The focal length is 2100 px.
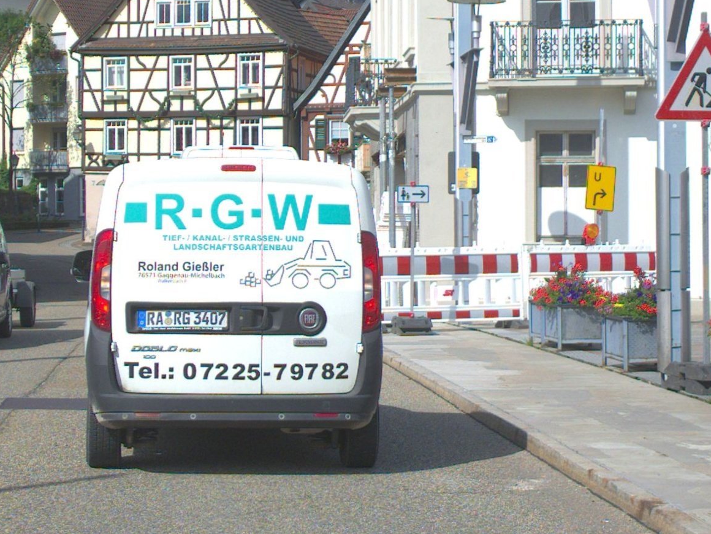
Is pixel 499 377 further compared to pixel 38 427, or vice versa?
pixel 499 377

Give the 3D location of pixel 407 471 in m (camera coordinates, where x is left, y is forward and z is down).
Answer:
(-0.31, 12.42, 1.20)

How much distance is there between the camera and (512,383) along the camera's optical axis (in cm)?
1790

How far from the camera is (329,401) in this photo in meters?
12.0

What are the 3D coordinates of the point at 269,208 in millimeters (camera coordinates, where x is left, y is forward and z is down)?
(492, 12035, -333)

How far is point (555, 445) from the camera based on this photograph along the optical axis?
13.3 m

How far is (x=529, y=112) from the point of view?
33791mm

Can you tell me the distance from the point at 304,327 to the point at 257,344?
28 centimetres

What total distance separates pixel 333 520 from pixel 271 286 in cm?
196

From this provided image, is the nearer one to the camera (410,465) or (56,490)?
(56,490)

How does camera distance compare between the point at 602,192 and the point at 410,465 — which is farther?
the point at 602,192

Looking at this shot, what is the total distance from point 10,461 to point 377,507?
2.91 meters

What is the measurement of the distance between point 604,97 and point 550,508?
23280mm

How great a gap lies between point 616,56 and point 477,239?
18.8 ft

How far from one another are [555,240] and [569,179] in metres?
1.03

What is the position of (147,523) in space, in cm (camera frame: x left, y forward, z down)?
(101, 1020, 124)

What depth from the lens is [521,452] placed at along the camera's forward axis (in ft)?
44.6

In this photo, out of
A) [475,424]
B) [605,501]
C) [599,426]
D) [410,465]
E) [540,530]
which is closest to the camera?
[540,530]

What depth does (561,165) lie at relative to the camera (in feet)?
111

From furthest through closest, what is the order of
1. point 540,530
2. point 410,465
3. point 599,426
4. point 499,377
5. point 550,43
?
1. point 550,43
2. point 499,377
3. point 599,426
4. point 410,465
5. point 540,530

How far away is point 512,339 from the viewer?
25070 millimetres

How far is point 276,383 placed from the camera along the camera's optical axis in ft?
39.3

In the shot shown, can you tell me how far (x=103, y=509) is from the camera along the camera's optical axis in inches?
417
